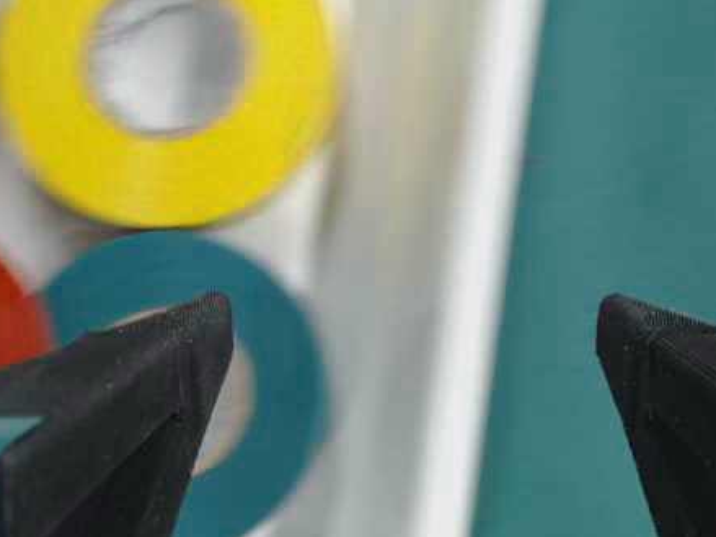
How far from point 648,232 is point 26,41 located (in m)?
0.15

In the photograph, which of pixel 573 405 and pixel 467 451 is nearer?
pixel 467 451

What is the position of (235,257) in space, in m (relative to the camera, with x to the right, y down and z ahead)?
(-0.026, -0.002, 0.225)

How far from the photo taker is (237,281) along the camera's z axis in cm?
22.5

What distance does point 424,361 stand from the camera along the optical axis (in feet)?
0.69

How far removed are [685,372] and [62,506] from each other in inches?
2.83

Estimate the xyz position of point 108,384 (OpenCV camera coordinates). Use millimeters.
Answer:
(-29, 14, 122)

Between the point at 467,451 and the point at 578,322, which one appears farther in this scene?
the point at 578,322

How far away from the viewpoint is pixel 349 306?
24.3 cm

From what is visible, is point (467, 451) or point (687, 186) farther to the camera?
point (687, 186)

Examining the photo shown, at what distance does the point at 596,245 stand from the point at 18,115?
0.440 ft

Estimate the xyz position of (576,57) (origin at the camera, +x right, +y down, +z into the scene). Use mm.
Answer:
(53, -51, 249)

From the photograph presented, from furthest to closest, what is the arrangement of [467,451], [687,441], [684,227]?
1. [684,227]
2. [467,451]
3. [687,441]

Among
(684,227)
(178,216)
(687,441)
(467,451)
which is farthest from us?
(684,227)

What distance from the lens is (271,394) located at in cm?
22.3

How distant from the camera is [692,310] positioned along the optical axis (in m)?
0.24

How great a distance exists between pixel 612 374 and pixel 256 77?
0.11 meters

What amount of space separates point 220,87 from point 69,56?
35 millimetres

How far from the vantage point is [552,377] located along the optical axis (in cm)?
24.3

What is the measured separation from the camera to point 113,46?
23.7 cm

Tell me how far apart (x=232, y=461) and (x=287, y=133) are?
7.2 centimetres

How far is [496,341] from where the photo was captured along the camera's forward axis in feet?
0.80

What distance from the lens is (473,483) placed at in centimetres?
24.1
